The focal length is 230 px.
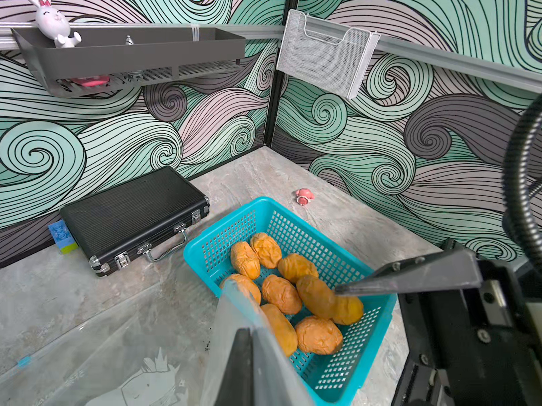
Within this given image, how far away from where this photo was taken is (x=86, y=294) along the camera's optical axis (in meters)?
0.436

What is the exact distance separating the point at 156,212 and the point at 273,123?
2.041ft

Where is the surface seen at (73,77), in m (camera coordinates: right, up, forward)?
(-0.293, 0.174, 0.312)

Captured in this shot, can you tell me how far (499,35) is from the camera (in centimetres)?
54.4

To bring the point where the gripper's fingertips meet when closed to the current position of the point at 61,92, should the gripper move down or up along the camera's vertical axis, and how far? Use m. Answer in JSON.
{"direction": "up", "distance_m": 0.215}

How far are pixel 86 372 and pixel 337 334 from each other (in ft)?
1.447

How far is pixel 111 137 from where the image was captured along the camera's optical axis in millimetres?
531

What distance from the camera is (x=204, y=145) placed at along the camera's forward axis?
0.779 metres

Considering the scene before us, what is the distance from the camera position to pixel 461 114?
632 millimetres

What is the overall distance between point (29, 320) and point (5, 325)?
1.46 inches

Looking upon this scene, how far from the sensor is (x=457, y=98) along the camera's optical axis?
0.623 m

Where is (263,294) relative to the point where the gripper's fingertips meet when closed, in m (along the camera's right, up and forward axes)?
(-0.011, -0.130, 0.388)

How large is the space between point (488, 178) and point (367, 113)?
0.349m

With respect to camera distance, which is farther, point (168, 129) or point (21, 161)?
point (168, 129)

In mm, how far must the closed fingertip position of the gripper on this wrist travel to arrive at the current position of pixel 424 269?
129

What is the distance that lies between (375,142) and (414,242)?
31.3 cm

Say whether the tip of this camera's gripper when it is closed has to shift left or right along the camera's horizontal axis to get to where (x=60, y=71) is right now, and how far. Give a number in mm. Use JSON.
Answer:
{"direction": "left", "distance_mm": 291}

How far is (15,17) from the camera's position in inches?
12.66

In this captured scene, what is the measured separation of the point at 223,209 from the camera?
682 millimetres

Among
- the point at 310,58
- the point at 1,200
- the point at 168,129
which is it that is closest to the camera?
the point at 1,200

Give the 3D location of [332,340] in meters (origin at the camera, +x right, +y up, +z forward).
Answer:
(0.108, -0.233, 0.419)

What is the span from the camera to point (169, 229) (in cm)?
54.2

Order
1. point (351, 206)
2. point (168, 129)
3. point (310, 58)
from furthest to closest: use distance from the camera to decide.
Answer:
1. point (351, 206)
2. point (310, 58)
3. point (168, 129)

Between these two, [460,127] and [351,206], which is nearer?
[460,127]

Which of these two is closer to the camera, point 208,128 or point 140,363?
point 140,363

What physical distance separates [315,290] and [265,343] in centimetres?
38.0

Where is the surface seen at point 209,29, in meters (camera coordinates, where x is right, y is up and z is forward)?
(-0.158, 0.410, 0.569)
